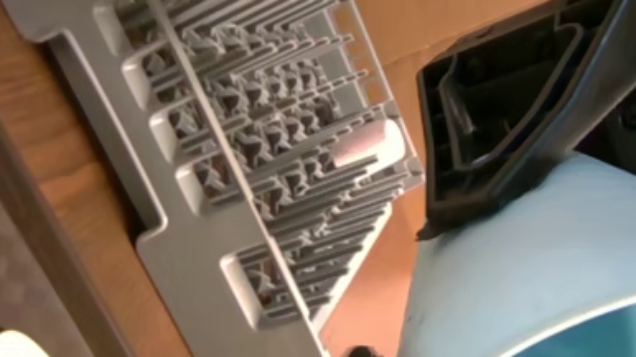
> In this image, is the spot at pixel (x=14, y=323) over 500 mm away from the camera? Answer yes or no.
No.
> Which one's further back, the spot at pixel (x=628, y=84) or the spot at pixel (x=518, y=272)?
spot at pixel (x=628, y=84)
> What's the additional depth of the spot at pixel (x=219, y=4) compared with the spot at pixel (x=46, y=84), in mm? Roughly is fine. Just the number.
130
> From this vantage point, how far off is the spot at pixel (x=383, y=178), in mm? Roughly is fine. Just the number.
748
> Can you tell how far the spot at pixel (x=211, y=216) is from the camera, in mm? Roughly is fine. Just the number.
394
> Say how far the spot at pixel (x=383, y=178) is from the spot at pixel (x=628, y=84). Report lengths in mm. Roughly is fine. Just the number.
635
